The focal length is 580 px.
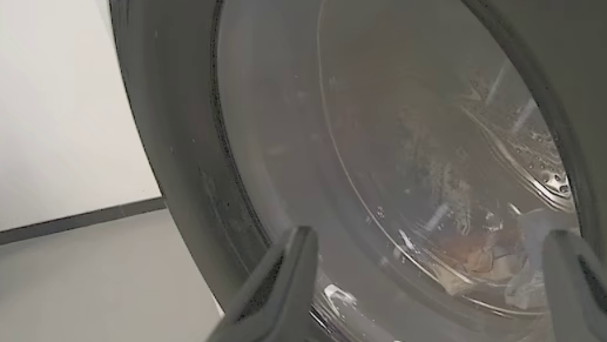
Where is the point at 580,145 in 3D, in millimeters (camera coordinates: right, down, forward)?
(97, -9, 188)

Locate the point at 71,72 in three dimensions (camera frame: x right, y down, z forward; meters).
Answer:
(-0.585, -0.255, 1.592)

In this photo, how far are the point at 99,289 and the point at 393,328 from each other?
107.8cm

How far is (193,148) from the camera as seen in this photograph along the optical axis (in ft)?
1.456

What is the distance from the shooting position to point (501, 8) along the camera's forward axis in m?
0.194

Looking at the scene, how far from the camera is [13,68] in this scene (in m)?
1.619

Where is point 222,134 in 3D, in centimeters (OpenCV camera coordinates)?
(-5.6, -2.6, 42.6)

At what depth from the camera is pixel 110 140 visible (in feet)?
5.422

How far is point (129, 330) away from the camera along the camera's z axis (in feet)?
3.721

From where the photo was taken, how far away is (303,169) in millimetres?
415

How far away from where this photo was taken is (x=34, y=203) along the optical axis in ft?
5.880

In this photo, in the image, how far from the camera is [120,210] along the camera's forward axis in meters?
1.738

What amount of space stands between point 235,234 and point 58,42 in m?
1.296

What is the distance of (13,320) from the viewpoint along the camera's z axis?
1312 mm
